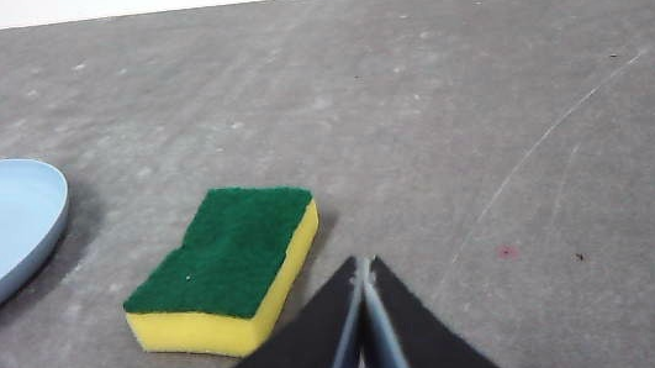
Operator: Were the photo reflected across its horizontal midline, where would the plate @ (12, 200) end up, left or right?
Robot: left
Operator: If the camera swivels sideways, in which direction, left or right, does the plate @ (12, 200) get centred before it is lost?
Robot: left
